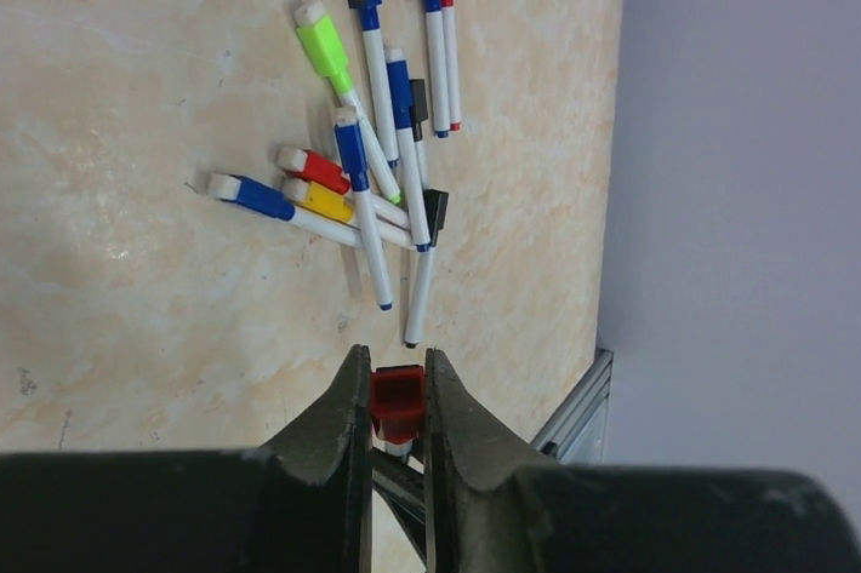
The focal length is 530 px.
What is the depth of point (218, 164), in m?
0.22
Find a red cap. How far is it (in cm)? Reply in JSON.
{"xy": [395, 387], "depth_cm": 13.2}
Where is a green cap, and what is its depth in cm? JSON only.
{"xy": [317, 35], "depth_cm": 23.0}
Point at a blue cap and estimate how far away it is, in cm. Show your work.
Pixel: (395, 66)
Endpoints: (396, 59), (406, 127)
Size in pixels = sqrt((406 - 396)^2 + (127 - 59)^2) = 69 px
Actual size ≈ 3.5 cm
Distance from the camera = focal length * actual size / size in pixels = 530 * 3.5 / 69 = 26.9 cm
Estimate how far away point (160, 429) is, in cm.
22.0
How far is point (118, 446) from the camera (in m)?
0.21
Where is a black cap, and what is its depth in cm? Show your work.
Pixel: (434, 199)
Endpoints: (435, 189), (435, 244)
Size in pixels = 244 - 189 = 55 px
Actual size ≈ 3.3 cm
Distance from the camera = focal length * actual size / size in pixels = 530 * 3.3 / 55 = 31.8 cm
